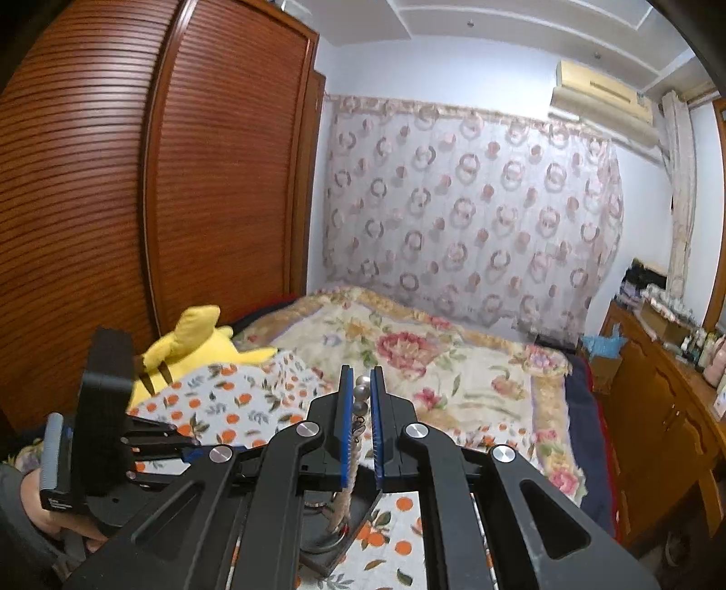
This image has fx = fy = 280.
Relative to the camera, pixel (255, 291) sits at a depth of 1.18 m.
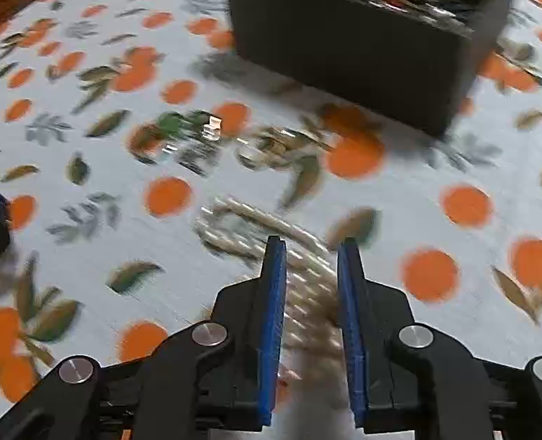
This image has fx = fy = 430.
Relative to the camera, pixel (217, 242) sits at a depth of 0.17 m.
